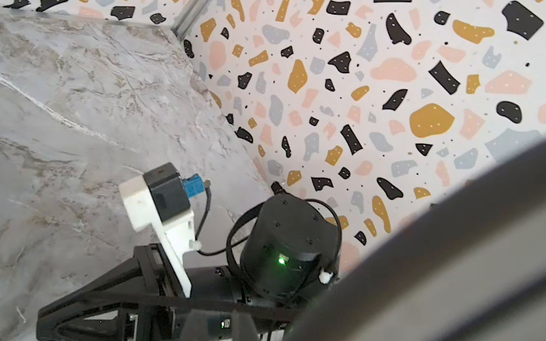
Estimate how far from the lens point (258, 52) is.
0.781 m
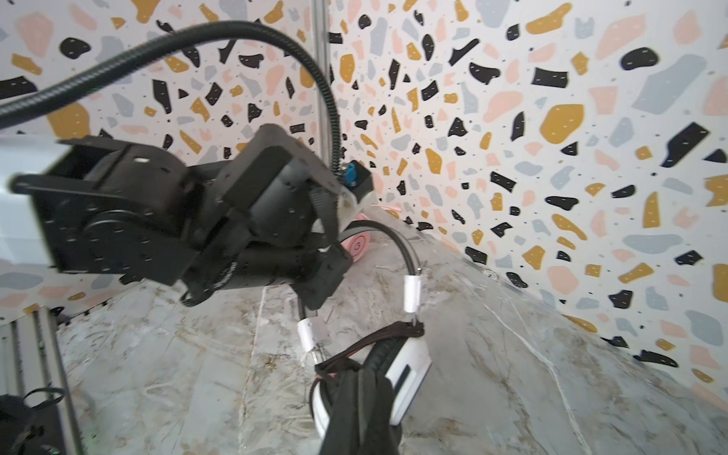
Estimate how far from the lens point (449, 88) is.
0.572 m
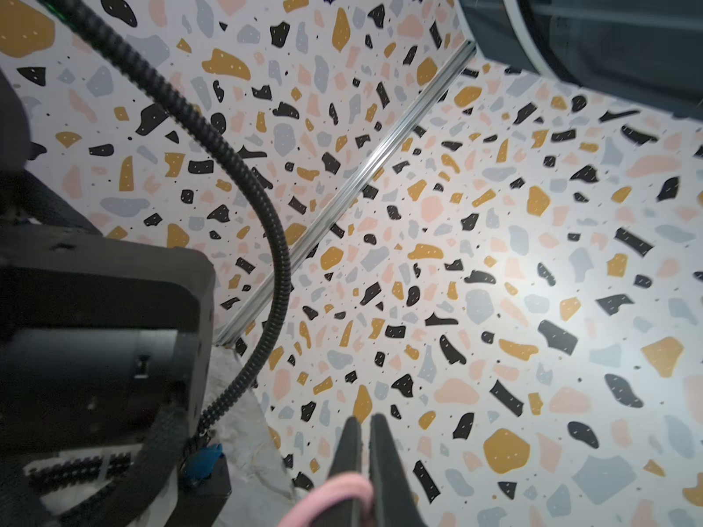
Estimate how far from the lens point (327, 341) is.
0.667 m
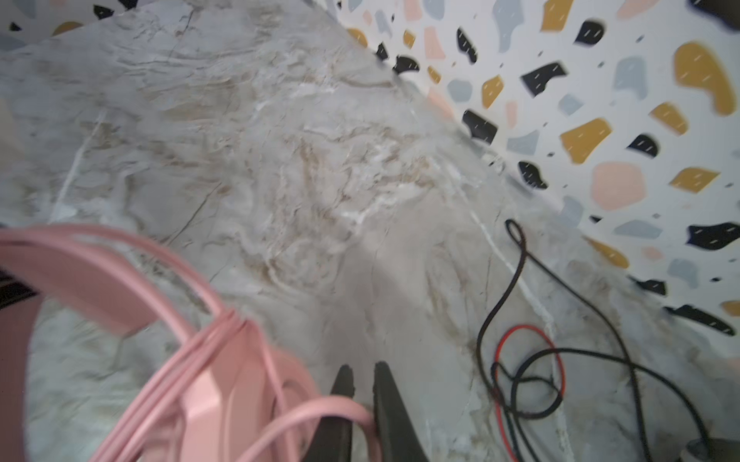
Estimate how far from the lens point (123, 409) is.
0.218 m
